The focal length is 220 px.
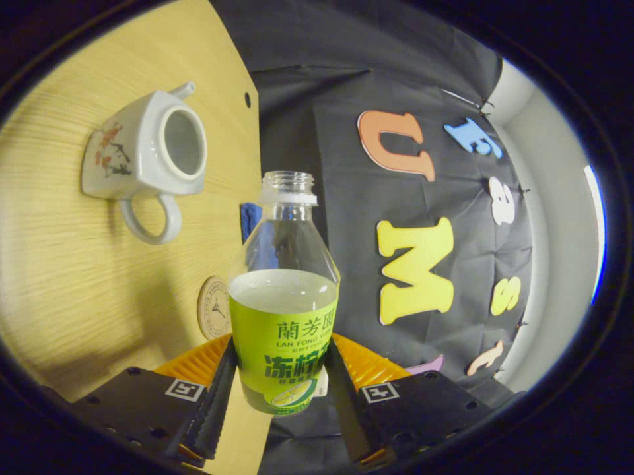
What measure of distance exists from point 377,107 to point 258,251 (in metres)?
0.949

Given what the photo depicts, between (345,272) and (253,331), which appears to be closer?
(253,331)

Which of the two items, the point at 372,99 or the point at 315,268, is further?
the point at 372,99

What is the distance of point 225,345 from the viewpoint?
0.347 feet

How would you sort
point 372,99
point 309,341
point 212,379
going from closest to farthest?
point 212,379 → point 309,341 → point 372,99

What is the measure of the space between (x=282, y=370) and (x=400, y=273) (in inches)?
24.59

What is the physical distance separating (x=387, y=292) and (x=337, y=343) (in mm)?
570

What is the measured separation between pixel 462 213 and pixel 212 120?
2.982 feet

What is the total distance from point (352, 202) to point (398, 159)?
0.291m

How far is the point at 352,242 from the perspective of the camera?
2.086 ft

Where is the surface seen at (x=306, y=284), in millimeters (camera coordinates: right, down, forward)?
(-5, 24, 96)

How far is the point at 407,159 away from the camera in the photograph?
715 mm

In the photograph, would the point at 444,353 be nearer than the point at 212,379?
No

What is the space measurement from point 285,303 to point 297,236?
0.037 metres

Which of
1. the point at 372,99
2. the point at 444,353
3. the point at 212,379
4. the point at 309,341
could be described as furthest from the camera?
the point at 372,99

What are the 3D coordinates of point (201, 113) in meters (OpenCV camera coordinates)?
(-0.147, -0.195, 0.206)

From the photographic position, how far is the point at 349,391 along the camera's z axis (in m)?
0.070

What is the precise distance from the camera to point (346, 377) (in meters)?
0.081

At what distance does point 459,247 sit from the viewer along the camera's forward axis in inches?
27.54

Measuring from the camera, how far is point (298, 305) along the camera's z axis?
9.1 cm

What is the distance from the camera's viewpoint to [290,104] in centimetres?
66.3

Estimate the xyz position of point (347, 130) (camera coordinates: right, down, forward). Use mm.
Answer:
(125, -446, 684)

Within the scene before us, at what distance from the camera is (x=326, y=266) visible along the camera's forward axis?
0.350 feet
